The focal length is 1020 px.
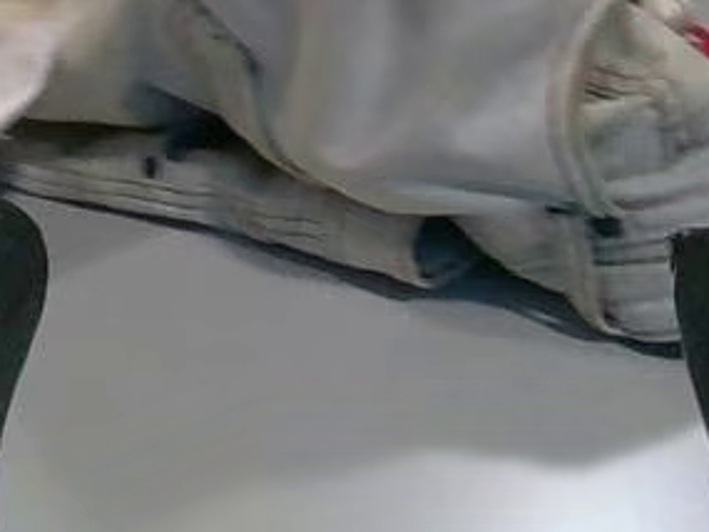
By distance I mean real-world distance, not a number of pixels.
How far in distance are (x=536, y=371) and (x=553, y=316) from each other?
0.098 ft

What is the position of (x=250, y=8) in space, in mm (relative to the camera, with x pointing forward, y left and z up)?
(302, 32, 78)

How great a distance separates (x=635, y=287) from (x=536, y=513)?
0.250 feet

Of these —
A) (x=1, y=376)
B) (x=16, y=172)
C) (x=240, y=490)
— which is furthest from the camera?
(x=16, y=172)

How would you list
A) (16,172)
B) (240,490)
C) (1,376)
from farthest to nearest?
1. (16,172)
2. (240,490)
3. (1,376)

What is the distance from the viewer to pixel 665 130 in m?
0.30

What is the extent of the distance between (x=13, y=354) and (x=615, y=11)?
0.26 metres

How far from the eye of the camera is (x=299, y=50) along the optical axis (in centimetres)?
30.6

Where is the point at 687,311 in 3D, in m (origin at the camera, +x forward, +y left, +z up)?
(0.100, -0.031, -0.004)

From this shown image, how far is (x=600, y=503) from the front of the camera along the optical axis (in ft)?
0.92

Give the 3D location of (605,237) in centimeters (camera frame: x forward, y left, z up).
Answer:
(30.7, -7.4, 0.9)

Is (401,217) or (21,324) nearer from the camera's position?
(21,324)

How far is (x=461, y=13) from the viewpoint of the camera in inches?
11.73

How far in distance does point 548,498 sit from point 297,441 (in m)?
0.07

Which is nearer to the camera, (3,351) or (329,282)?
(3,351)

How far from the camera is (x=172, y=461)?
28.4cm

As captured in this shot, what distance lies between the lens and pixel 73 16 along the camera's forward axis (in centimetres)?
35.1

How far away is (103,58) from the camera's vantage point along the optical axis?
341 millimetres

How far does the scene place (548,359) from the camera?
33.2 cm

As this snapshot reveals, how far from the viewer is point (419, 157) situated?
1.002ft

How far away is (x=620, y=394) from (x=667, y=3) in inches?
7.47

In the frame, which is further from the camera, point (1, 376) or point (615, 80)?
point (615, 80)

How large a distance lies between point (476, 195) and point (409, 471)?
0.271 feet
